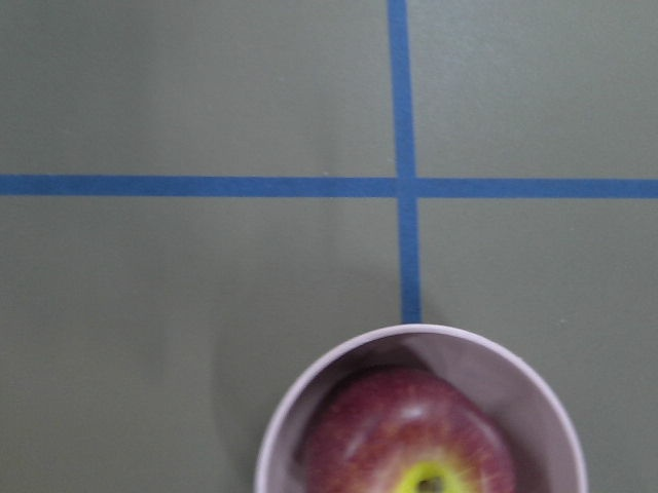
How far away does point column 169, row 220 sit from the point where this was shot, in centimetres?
23.7cm
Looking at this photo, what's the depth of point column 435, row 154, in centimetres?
24.6cm
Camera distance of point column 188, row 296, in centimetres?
23.4cm
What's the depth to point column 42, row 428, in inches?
8.9in
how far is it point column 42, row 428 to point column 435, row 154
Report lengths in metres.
0.235m
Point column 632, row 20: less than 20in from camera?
Yes
